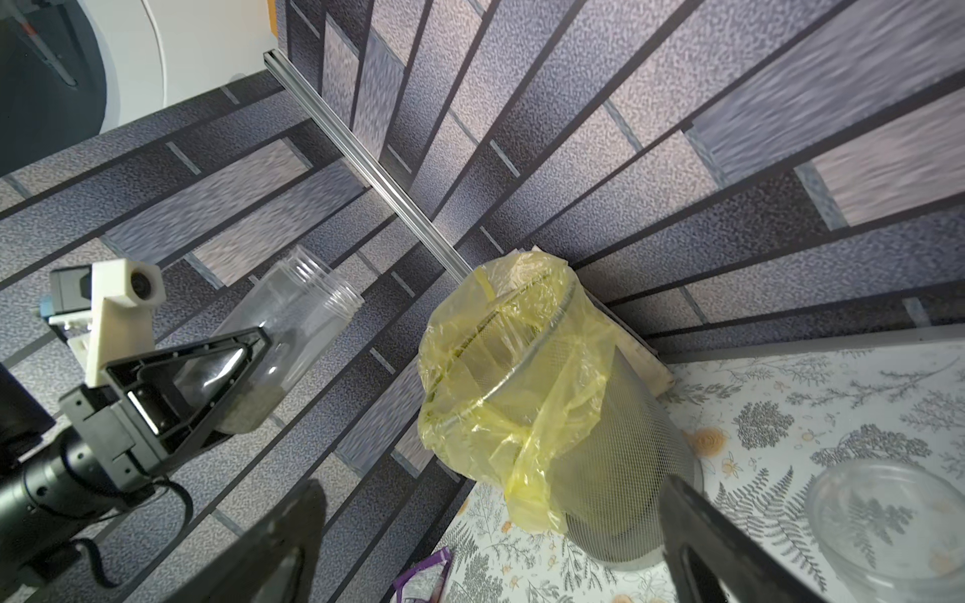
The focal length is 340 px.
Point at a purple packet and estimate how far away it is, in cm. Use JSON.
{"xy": [420, 585], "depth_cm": 57.8}
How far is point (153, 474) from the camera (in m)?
0.202
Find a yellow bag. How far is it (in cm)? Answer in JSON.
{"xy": [534, 419], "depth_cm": 29.8}
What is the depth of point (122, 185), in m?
0.586
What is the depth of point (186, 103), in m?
0.655
